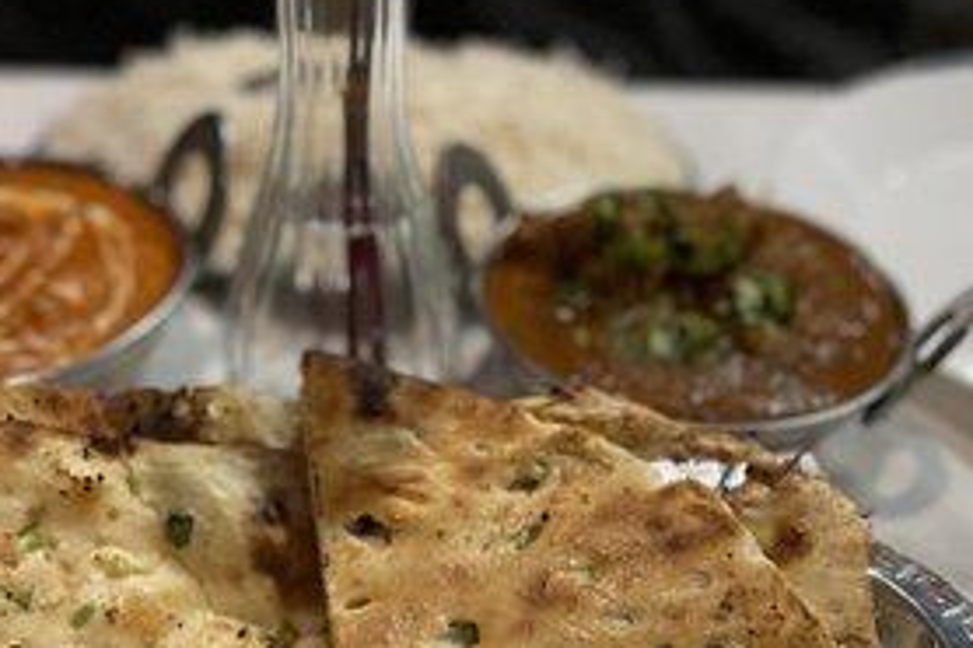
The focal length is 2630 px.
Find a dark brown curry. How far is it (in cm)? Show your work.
Pixel: (698, 306)
Edge pixels: (484, 278), (904, 334)
Apparent size = √((904 − 484)² + (334 − 278)²) = 424 px
Real size ≈ 12.3 cm
Distance = focal length × real size / apparent size = 2630 × 12.3 / 424 = 76.3 cm
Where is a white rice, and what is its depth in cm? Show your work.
Pixel: (446, 103)
Edge pixels: (68, 110), (677, 145)
Apparent size = √((677 − 68)² + (145 − 110)²) = 610 px
Real size ≈ 20.4 cm
Distance = focal length × real size / apparent size = 2630 × 20.4 / 610 = 88.0 cm
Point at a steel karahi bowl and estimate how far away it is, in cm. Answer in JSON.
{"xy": [92, 366], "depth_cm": 73.8}
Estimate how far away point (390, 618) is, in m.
0.596
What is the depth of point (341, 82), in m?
0.736
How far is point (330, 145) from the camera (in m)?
0.752
